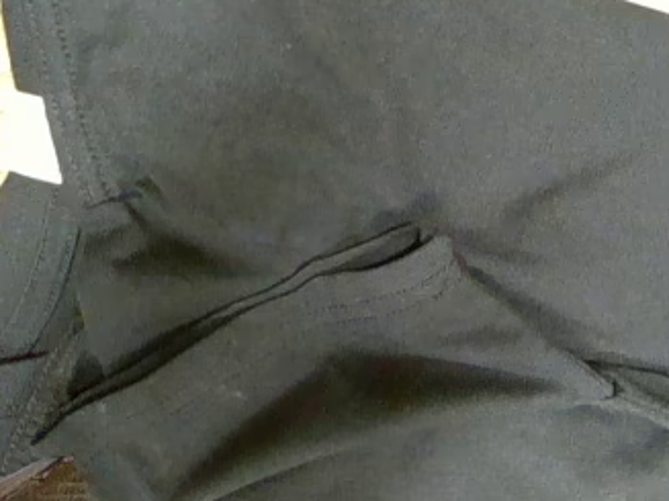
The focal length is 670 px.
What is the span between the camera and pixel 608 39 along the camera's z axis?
0.23 meters

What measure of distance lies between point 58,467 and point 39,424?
18.7 cm

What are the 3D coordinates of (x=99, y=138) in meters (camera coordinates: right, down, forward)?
(-0.081, -0.039, 0.243)

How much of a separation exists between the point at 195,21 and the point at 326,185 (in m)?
0.07

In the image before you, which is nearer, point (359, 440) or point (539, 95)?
point (539, 95)

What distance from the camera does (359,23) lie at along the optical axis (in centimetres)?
23.1

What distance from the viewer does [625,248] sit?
237 millimetres

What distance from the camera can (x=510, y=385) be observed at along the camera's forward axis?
0.806 feet

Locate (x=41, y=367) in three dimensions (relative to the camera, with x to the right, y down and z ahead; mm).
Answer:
(-108, 43, 258)

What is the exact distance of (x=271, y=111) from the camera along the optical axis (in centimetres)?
23.8

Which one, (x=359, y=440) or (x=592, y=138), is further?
(x=359, y=440)

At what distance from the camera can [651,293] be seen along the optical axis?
0.784 feet

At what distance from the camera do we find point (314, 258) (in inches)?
9.69

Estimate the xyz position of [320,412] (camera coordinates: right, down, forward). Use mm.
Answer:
(-5, 61, 253)

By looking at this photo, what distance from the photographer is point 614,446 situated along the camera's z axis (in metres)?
0.25

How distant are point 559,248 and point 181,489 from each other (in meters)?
0.17

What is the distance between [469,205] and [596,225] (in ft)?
0.16

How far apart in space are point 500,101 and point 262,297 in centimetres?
11.2

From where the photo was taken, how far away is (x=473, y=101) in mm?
233
